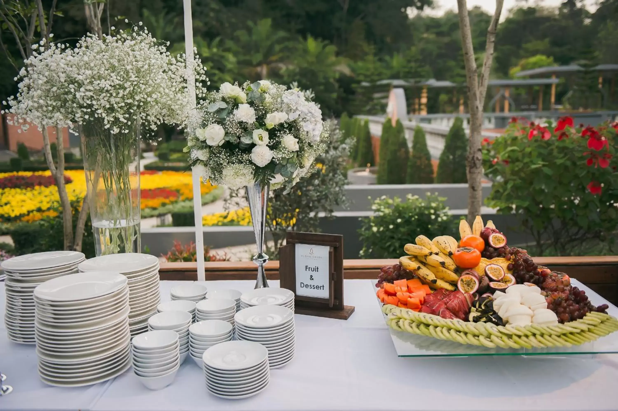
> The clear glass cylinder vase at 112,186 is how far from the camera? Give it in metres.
1.87
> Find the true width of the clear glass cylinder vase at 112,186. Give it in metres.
0.15
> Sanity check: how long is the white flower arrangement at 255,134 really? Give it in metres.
0.36
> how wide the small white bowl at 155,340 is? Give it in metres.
0.10
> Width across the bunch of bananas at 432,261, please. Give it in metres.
0.14
